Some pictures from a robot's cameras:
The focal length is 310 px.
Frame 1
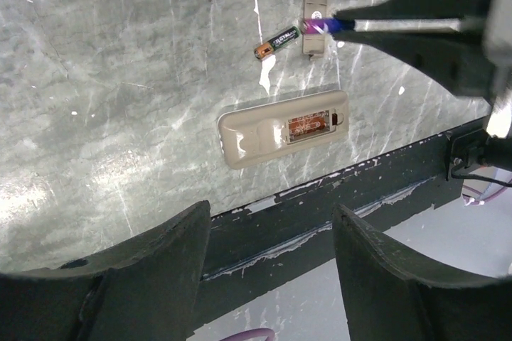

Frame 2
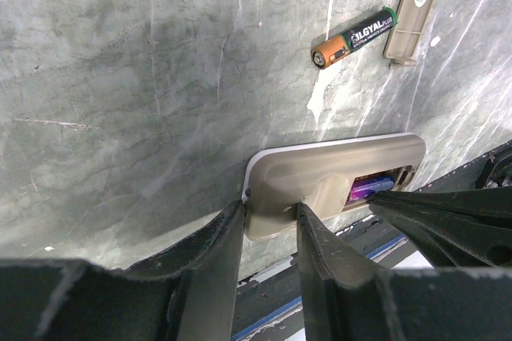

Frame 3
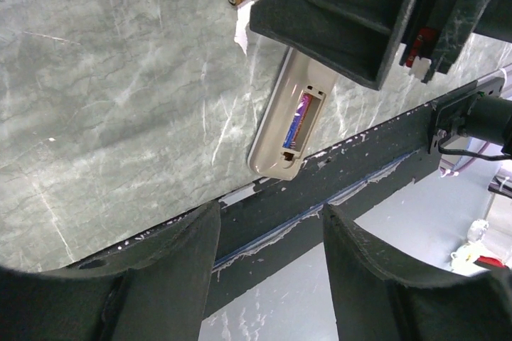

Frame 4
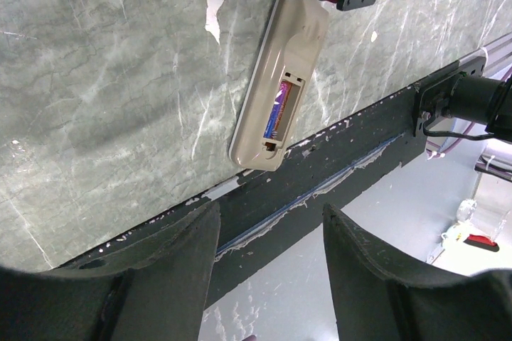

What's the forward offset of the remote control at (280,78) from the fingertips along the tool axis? It's 10.9 cm.
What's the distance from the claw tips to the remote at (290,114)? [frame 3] approx 9.9 cm
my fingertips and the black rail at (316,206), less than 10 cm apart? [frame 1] no
